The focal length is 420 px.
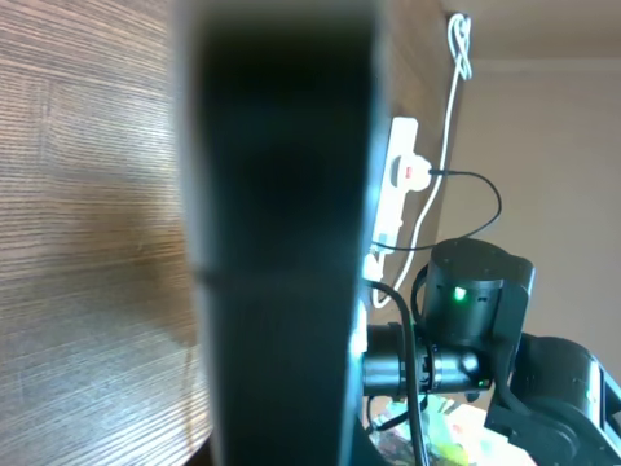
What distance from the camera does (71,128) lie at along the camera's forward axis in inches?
8.70

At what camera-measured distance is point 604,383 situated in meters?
0.312

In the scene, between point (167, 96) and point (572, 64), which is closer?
point (167, 96)

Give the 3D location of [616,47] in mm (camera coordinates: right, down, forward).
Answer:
(545, -331, 765)

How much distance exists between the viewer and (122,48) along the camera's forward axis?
0.238 metres

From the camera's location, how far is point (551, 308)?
2.789ft

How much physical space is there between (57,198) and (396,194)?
49.1 cm

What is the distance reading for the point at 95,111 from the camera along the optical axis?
231 mm

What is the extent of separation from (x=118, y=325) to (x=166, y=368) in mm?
65

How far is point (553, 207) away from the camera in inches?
33.44

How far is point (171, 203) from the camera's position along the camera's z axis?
11.42 inches

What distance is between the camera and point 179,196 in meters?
0.295

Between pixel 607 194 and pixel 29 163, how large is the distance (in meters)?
0.924

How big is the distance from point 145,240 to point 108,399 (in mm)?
109

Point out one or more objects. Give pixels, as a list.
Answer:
- phone (281, 221)

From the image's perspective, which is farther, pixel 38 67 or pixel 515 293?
pixel 515 293

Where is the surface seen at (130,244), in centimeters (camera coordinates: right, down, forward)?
(-11.7, 0.7, 26.6)

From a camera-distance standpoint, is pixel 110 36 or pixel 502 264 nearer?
pixel 110 36
